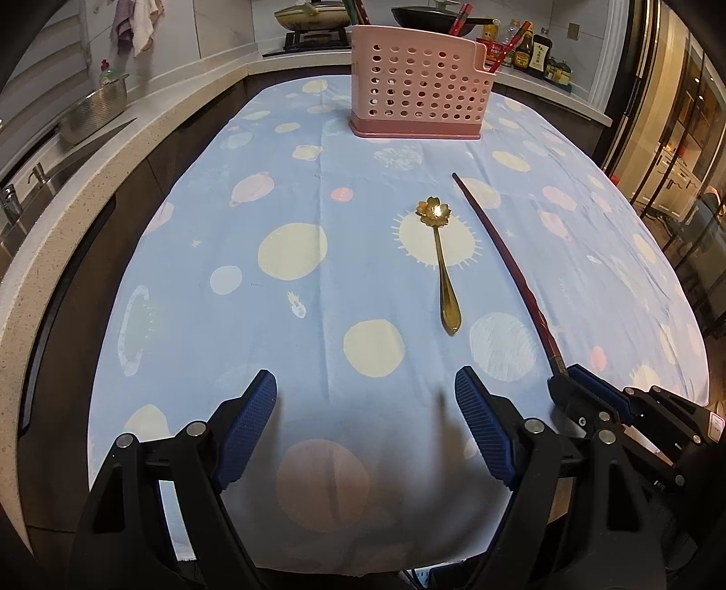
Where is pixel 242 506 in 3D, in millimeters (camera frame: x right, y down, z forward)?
(-61, 106, 100)

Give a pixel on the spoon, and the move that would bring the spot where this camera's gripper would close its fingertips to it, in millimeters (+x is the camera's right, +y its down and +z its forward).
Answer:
(442,263), offset (56, -57, 61)

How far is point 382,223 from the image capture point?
211mm

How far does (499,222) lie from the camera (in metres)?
0.222

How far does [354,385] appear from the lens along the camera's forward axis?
0.141m

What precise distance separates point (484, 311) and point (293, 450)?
141 mm

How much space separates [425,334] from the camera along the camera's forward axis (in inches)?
6.28

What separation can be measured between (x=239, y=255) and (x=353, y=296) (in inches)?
3.58

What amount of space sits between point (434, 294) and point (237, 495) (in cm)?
16.6

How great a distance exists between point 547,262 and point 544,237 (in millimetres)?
33

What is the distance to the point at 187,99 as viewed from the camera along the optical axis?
1.106ft

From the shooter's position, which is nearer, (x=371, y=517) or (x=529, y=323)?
(x=371, y=517)

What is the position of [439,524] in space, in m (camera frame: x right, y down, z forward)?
(0.037, 0.113, 0.099)

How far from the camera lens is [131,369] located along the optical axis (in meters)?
0.134

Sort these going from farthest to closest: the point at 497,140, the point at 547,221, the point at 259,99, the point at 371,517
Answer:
1. the point at 259,99
2. the point at 497,140
3. the point at 547,221
4. the point at 371,517

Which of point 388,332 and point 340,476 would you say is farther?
point 388,332

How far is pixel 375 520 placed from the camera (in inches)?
3.96

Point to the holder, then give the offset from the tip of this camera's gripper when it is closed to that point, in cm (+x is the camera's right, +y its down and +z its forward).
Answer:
(420, 86), offset (6.7, -27.8, 12.6)

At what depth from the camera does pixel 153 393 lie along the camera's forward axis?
128 mm

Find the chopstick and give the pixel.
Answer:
[511, 264]
